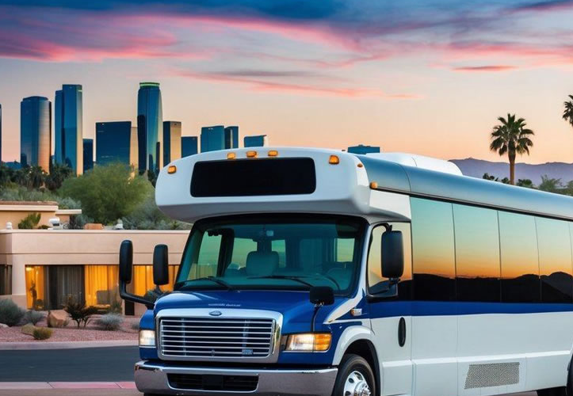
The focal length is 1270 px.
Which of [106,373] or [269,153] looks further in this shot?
[106,373]

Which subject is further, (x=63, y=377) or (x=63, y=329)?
(x=63, y=329)

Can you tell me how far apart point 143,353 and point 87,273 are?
48664mm

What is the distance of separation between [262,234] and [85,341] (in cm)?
2535

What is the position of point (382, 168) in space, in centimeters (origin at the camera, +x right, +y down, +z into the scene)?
(114, -35, 1505)

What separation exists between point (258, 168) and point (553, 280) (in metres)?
6.78

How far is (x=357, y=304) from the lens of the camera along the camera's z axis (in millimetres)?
14284

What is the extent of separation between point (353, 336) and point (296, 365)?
2.52 ft

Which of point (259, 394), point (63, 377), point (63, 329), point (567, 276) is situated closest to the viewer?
point (259, 394)

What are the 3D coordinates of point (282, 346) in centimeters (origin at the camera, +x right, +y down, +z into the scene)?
(-4, 161, 1377)

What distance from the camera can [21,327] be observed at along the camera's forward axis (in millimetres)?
45494

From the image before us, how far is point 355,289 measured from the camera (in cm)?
1434

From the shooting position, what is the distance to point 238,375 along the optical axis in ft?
45.4

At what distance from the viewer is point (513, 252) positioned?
18424 mm

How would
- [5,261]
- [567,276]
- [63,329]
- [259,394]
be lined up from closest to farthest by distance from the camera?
[259,394], [567,276], [63,329], [5,261]

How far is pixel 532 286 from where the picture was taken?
19002 mm

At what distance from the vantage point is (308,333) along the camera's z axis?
13.7 m

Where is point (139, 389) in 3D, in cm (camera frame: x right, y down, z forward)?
(-169, 219, 1453)

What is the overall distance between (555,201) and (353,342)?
22.9 feet

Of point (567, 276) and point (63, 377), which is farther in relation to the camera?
point (63, 377)

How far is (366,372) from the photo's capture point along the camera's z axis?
14.4 meters

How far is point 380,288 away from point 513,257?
4336 millimetres

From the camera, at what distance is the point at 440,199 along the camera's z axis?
53.9 feet
